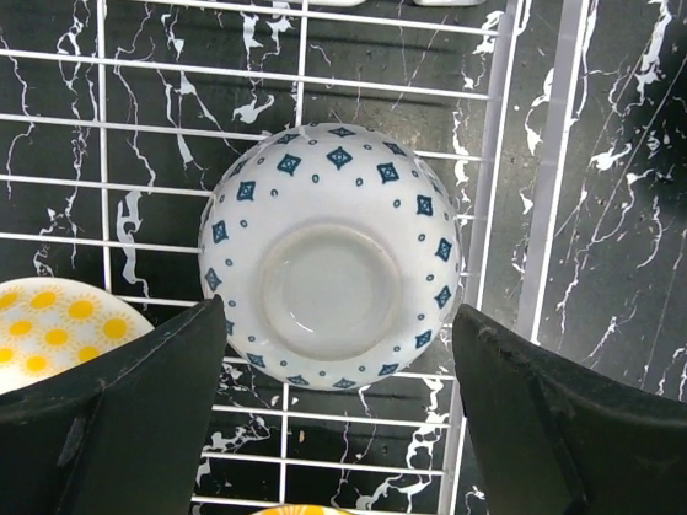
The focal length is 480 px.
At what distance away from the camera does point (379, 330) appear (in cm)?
16.7

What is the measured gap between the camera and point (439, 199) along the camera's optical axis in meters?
0.183

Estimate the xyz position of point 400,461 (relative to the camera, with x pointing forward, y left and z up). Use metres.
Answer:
(0.295, -0.035, -0.124)

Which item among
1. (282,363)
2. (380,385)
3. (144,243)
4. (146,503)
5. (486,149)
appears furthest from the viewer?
(380,385)

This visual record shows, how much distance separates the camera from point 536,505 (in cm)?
8.3

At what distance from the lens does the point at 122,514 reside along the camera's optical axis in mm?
82

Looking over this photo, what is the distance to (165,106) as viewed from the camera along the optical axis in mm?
246

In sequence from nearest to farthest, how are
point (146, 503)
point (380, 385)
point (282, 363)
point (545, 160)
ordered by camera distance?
point (146, 503), point (545, 160), point (282, 363), point (380, 385)

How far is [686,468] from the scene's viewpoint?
0.163 feet

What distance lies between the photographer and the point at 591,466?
0.212 feet

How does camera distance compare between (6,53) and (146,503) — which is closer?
(146,503)

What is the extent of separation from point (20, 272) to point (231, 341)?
15.9 centimetres

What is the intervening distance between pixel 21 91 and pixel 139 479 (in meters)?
0.237

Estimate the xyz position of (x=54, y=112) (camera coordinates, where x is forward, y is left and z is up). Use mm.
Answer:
(245, 149, 75)

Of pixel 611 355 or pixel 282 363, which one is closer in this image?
pixel 282 363

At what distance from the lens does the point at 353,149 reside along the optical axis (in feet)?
0.574

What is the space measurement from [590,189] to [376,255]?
0.524 ft

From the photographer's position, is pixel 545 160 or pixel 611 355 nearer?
pixel 545 160

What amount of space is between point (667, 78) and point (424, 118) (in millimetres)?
128

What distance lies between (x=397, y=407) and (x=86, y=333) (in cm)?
17.4

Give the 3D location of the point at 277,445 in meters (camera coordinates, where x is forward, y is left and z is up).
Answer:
(0.291, 0.040, -0.113)

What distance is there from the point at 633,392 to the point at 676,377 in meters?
0.257

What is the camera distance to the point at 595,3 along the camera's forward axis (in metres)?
0.237
